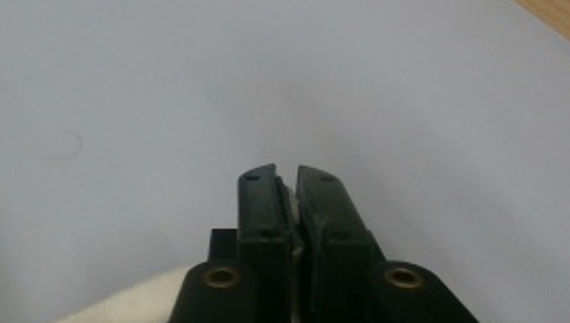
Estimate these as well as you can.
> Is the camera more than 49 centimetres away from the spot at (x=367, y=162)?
No
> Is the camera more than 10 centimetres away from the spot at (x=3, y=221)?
Yes
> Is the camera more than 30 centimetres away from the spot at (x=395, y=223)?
No
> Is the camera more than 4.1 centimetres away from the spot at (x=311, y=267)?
Yes
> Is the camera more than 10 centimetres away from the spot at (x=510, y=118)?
Yes
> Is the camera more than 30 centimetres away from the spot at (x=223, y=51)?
No
